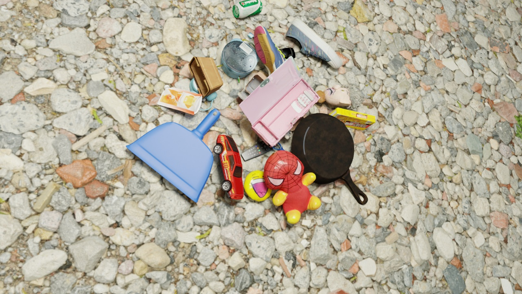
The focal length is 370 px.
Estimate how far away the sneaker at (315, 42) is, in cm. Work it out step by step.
Edge pixels: (291, 23), (339, 67)
Physical size across the view ≈ 23.3 cm
Size in the image = √((339 - 291)² + (67 - 23)²) = 65 px
Depth = focal length · physical size / size in the image = 370 · 23.3 / 65 = 132.6 cm
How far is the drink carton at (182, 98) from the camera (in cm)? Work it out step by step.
Edge pixels: (161, 94), (200, 105)
Physical size across the view ≈ 12.1 cm
Size in the image = √((200 - 161)² + (105 - 94)²) = 41 px
Depth = focal length · physical size / size in the image = 370 · 12.1 / 41 = 109.2 cm
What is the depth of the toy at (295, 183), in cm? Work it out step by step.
Edge pixels: (273, 153), (316, 209)
Physical size across the view ≈ 20.9 cm
Size in the image = √((316 - 273)² + (209 - 153)²) = 71 px
Depth = focal length · physical size / size in the image = 370 · 20.9 / 71 = 108.9 cm
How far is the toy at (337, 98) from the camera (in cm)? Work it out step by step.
Edge pixels: (318, 95), (363, 95)
Physical size across the view ≈ 15.6 cm
Size in the image = 363 - 318 = 45 px
Depth = focal length · physical size / size in the image = 370 · 15.6 / 45 = 128.3 cm
